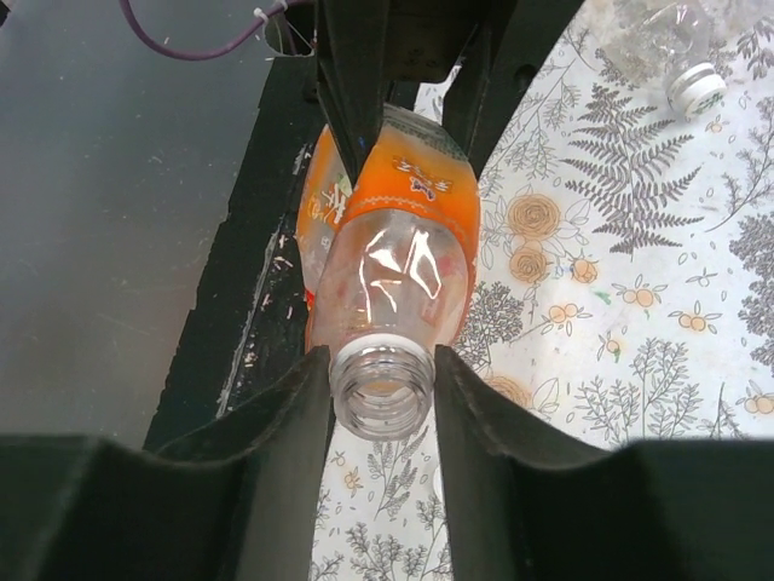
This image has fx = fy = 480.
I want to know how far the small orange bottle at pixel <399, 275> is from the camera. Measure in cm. I'd estimate 14.9cm.
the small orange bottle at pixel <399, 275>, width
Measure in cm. 5.2cm or so.
